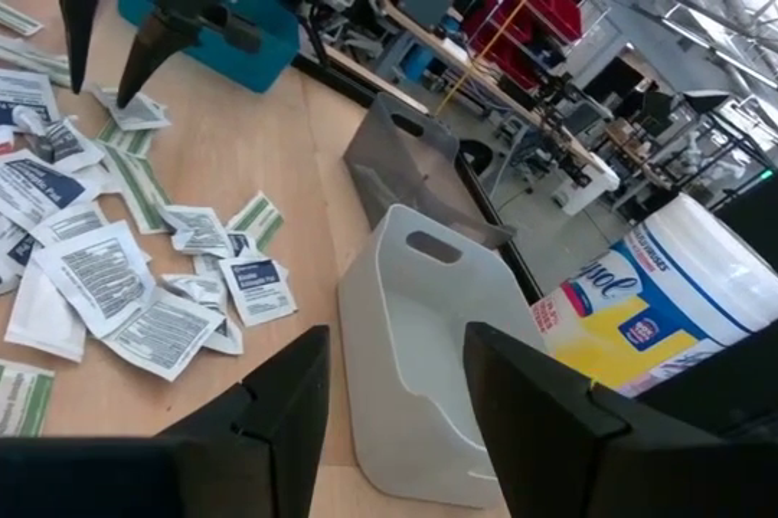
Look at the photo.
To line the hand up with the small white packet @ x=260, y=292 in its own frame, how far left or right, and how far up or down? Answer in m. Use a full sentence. To center the small white packet @ x=260, y=292 on the tool axis, the gripper moves 0.074 meters to the left and 0.077 meters down.
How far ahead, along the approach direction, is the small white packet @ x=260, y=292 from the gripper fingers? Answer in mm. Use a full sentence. The gripper's remaining advance to be level with the small white packet @ x=260, y=292 is 197 millimeters.
